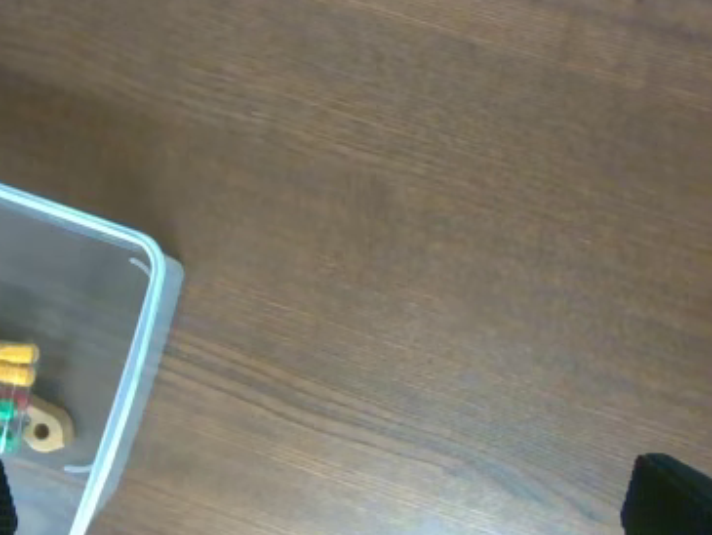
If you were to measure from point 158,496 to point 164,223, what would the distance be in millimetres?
179

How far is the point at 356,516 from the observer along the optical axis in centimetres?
41.3

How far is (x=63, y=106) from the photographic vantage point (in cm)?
41.2

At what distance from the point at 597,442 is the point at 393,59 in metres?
0.283

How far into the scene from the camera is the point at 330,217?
1.370 ft

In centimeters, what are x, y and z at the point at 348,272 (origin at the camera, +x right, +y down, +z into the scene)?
(-0.6, 0.3, 41.7)

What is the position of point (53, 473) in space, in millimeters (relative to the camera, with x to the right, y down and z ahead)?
(-200, 136, 405)

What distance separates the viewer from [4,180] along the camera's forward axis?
0.408 m

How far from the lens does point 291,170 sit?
41.7cm

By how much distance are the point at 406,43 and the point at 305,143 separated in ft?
0.312

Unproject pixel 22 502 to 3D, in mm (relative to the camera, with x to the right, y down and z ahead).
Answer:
(-221, 156, 403)

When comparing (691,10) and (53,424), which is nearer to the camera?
(53,424)

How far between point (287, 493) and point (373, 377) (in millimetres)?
93

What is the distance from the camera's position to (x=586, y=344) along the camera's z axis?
42.3 cm

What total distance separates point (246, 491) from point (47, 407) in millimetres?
141

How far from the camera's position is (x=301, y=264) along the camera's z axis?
0.416m

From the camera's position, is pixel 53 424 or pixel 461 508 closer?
pixel 53 424

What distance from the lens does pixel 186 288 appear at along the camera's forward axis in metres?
0.412

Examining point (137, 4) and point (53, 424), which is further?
point (137, 4)

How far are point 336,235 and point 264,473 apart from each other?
162 millimetres

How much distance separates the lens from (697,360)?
0.426m
